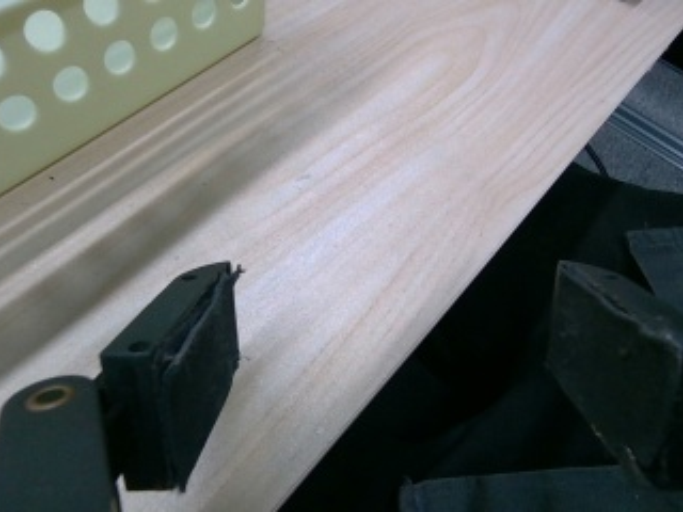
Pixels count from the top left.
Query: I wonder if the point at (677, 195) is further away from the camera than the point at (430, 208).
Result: yes
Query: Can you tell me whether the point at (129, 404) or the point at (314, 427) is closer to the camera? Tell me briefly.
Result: That's the point at (129, 404).
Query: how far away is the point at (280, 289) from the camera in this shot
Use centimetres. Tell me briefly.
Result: Depth: 12.5 centimetres.
